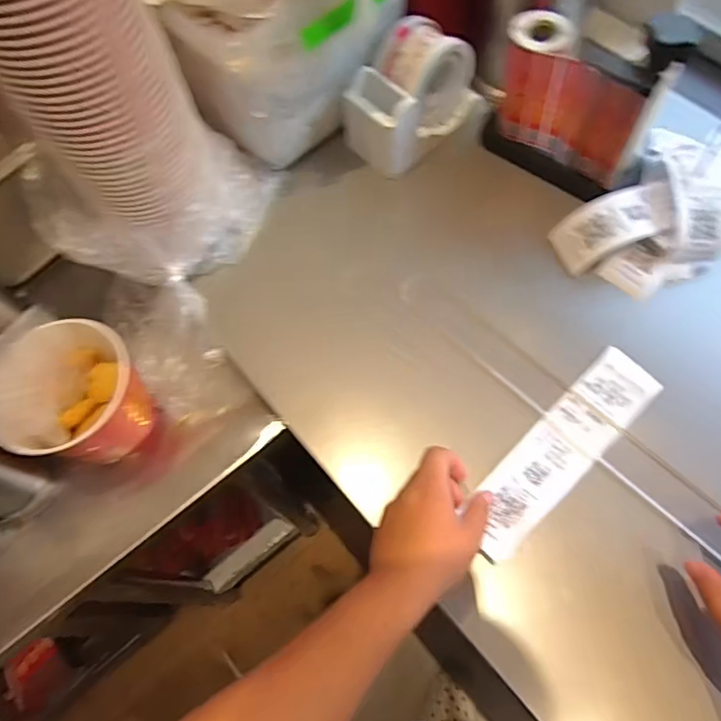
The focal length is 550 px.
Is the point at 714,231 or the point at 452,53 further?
the point at 452,53

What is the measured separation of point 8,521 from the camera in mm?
553

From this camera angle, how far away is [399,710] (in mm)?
1071

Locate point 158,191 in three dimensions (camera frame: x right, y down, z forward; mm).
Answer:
(-190, -160, 525)

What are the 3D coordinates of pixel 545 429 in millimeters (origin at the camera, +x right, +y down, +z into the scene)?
(166, 62, 489)

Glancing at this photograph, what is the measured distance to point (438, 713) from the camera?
42.19 inches

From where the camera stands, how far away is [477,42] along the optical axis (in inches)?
24.60

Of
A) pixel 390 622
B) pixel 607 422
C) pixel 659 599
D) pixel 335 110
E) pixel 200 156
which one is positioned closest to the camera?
pixel 390 622

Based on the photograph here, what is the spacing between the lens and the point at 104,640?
109.6 cm

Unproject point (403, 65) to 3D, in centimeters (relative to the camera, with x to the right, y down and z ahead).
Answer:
(4.5, -31.1, 57.3)

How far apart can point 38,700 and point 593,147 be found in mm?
1217

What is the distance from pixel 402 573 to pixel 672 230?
16.38 inches

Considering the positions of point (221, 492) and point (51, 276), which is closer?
point (51, 276)

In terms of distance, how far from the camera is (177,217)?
0.55 m

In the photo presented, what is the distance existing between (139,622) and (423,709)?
24.48 inches

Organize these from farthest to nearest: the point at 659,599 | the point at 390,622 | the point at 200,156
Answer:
the point at 200,156
the point at 659,599
the point at 390,622

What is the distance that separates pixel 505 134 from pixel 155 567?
0.87m

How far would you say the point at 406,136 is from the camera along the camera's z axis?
1.897 feet

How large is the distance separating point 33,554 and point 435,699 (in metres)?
0.84

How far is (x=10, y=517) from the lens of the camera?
21.72 inches

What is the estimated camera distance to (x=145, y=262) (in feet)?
1.85

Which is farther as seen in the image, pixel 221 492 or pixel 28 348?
pixel 221 492

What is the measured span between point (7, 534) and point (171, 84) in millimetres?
459
